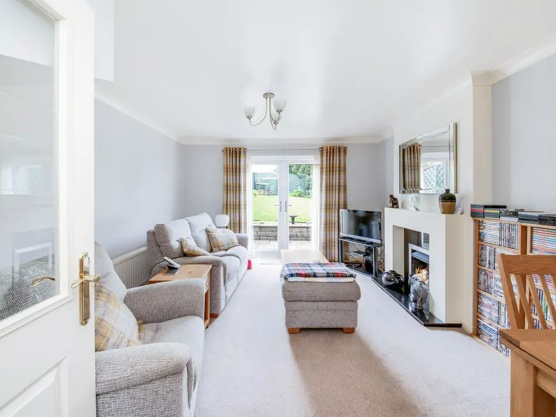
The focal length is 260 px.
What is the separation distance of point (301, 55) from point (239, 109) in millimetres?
1474

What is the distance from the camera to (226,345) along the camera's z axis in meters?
2.26

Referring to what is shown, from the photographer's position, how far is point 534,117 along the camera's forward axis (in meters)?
2.19

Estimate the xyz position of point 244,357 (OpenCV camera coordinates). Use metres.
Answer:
(-0.28, 1.21, 2.10)

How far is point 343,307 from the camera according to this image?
249 centimetres

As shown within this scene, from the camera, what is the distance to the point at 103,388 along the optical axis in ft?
3.19

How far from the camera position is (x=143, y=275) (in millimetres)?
3464

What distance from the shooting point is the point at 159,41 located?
1.89m

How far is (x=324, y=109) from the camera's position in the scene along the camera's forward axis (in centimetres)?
349

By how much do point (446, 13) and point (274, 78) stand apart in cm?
137

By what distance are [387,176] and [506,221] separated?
9.30ft

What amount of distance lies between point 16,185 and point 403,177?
13.4 ft

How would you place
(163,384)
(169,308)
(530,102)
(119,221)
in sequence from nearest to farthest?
(163,384)
(169,308)
(530,102)
(119,221)

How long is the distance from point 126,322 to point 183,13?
1879 millimetres

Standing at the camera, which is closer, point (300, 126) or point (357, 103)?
point (357, 103)

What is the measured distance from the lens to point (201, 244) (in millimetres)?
3772

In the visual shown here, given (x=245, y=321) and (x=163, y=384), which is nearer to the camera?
(x=163, y=384)

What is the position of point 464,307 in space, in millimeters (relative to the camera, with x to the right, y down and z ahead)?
(1828, 970, 2641)

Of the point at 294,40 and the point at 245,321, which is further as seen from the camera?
the point at 245,321

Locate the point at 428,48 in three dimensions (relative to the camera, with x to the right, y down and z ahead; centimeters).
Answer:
(118, -125, 209)

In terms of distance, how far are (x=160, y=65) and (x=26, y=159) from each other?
1897mm

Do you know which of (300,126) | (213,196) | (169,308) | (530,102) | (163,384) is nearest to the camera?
(163,384)

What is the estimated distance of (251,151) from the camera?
5.26 meters
